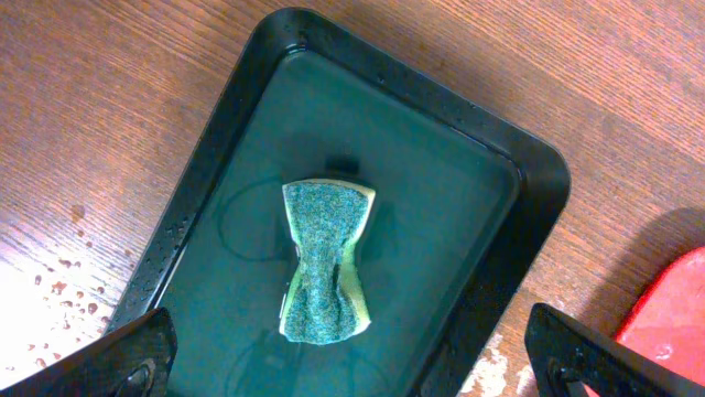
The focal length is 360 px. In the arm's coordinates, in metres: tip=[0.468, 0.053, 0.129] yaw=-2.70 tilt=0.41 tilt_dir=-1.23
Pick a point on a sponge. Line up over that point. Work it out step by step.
Sponge: pixel (328, 203)
Going straight down, the gripper lands at: (343, 250)
Error right in the image ≈ -0.008 m
Error up in the image ≈ 0.027 m
Image right, in the arm's axes = (cos(yaw), sin(yaw)) = (cos(-2.70), sin(-2.70)) = (-0.904, -0.427)
Image up, in the arm's axes = (-sin(yaw), cos(yaw)) = (0.427, -0.904)
Move = error right × image right + error up × image up = -0.008 × (-0.904, -0.427) + 0.027 × (0.427, -0.904) = (0.019, -0.021) m
Target = tip + move = (0.468, 0.053) + (0.019, -0.021) = (0.487, 0.032) m
Distance to move = √(0.019² + (-0.021)²) = 0.028 m
Lined up already (within 0.02 m)? 0.028 ≥ 0.02, so no
